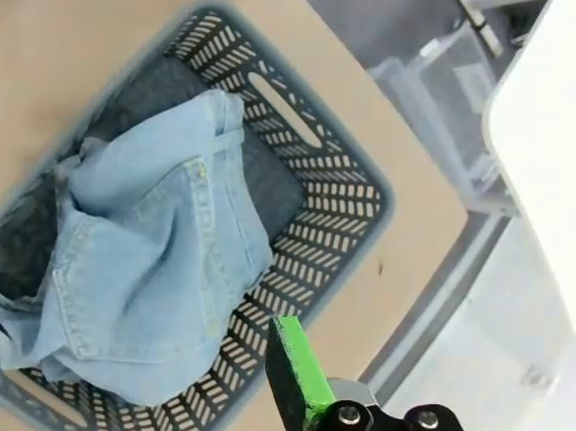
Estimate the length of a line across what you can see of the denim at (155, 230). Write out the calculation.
Real size ≈ 26.2 cm
Endpoints: (61, 379), (239, 99)
Apparent size = √((239 - 61)² + (379 - 99)²) = 332 px
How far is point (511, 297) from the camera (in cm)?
146.0
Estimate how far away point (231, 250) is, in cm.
36.5
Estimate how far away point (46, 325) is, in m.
0.294
